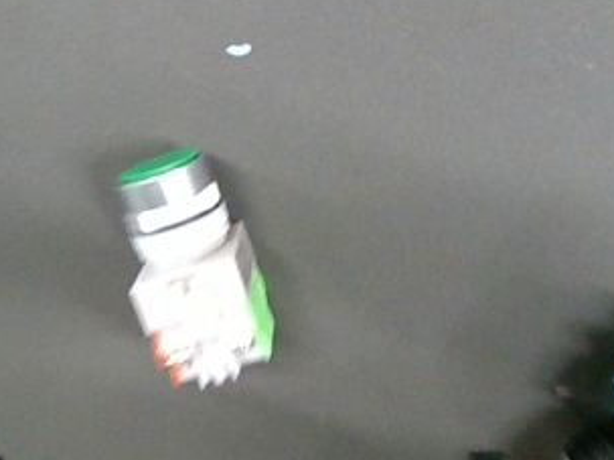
nearer the camera, pixel (546,384) or the green-capped button at (193,274) = the green-capped button at (193,274)
farther object (pixel (215,23) | pixel (359,404)) = pixel (359,404)
direct distance pixel (546,384)–the green-capped button at (193,274) = 12.6 centimeters
Euclidean distance pixel (215,23) to pixel (359,404) = 13.1 centimeters
depth to pixel (193,23) = 22.5 centimeters
distance camera to pixel (157,213) = 21.2 centimeters
range to pixel (260,29) = 22.6 centimeters
